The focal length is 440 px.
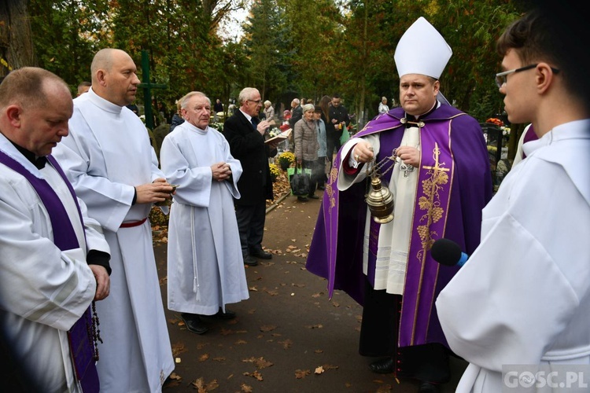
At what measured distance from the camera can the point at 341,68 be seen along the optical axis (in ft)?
58.6

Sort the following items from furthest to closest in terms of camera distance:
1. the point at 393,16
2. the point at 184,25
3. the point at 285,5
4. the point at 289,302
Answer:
1. the point at 285,5
2. the point at 393,16
3. the point at 184,25
4. the point at 289,302

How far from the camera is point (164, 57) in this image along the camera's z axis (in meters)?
9.09

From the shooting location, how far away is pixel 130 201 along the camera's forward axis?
2979mm

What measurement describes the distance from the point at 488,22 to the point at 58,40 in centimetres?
703

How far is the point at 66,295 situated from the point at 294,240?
593 cm

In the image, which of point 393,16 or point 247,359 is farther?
point 393,16

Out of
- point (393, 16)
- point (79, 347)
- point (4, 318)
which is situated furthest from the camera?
point (393, 16)

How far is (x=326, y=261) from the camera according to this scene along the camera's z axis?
155 inches

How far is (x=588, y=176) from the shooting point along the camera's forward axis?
117cm

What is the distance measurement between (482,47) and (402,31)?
10401mm

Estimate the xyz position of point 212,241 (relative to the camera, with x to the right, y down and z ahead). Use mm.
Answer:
(-830, 452, 4395)

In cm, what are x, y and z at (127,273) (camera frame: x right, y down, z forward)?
(-114, 53, 299)

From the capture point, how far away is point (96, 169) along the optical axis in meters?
2.99

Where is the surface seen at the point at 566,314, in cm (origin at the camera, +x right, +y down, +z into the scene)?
(75, 32, 121)

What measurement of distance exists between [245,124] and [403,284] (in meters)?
3.44

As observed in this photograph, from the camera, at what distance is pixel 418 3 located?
1188cm

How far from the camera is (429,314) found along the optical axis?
3.18m

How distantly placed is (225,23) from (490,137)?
13648 mm

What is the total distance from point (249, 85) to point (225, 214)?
23.2 m

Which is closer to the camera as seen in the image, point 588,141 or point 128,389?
point 588,141

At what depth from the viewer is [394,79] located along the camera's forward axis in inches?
914

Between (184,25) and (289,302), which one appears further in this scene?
(184,25)
